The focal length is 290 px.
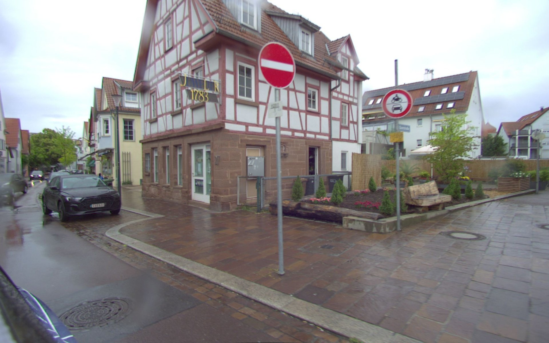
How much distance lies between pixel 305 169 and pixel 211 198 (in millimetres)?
4543

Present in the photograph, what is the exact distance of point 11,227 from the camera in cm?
808

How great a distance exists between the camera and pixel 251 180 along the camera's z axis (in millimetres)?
10433

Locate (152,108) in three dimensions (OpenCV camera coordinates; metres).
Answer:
(-6.04, -3.10, 14.59)

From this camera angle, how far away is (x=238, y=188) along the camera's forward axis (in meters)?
9.66

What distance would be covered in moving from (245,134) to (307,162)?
3.58 m

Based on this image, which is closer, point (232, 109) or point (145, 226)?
point (232, 109)

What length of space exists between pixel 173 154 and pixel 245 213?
196 inches

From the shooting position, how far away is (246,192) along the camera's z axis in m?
10.2

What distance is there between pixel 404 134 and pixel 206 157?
37.8 metres

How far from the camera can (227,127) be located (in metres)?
9.49

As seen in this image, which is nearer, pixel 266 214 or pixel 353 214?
pixel 353 214

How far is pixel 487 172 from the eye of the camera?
2457 cm

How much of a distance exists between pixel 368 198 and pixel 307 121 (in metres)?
4.65

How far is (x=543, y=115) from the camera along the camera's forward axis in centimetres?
6581

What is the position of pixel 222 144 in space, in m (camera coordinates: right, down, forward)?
(-1.57, -0.82, 9.36)

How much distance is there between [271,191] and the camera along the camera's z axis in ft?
35.7

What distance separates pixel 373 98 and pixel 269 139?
5186mm

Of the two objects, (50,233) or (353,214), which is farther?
(50,233)

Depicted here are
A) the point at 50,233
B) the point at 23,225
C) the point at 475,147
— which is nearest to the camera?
the point at 50,233

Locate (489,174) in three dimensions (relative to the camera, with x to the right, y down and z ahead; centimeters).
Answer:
(1808, 33, 2349)

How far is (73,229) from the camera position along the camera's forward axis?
7.62 meters

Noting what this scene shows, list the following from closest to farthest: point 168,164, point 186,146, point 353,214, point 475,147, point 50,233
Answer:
1. point 353,214
2. point 50,233
3. point 186,146
4. point 168,164
5. point 475,147
